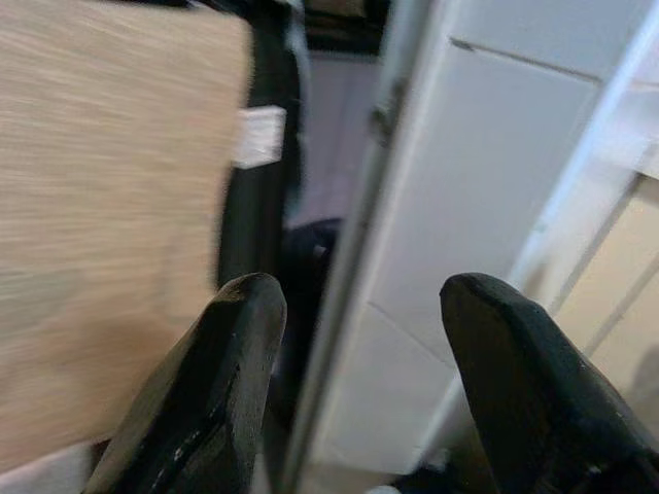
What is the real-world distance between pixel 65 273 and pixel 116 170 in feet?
0.246

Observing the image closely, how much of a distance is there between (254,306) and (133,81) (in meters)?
0.233

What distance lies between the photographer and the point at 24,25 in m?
0.210

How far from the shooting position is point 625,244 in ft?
1.538

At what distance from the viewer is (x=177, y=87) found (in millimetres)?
273

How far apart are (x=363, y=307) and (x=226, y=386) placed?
411 millimetres

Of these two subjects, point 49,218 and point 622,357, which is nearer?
point 49,218

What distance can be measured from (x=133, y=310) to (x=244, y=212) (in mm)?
118

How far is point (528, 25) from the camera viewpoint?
0.274m

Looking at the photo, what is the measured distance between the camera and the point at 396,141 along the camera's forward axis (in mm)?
368

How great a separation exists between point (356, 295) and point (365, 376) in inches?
4.20

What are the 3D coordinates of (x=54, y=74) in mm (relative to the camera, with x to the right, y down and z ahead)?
(-150, -94, 224)

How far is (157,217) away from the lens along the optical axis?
0.985 ft

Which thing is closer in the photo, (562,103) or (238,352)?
(238,352)

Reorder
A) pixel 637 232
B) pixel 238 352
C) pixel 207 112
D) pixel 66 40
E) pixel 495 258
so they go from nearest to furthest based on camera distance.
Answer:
pixel 238 352 < pixel 66 40 < pixel 207 112 < pixel 495 258 < pixel 637 232

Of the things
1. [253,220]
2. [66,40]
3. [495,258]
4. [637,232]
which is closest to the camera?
[66,40]

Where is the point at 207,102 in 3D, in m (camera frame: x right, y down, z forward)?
(-0.087, -0.102, 0.292)

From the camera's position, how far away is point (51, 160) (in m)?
0.239

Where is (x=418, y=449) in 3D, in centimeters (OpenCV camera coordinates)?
(9.9, 22.9, 47.8)

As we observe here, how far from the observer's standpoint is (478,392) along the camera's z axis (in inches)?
3.39

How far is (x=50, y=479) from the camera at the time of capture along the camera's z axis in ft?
1.097

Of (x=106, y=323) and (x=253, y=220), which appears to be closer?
(x=106, y=323)

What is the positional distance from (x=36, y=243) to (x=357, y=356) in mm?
349
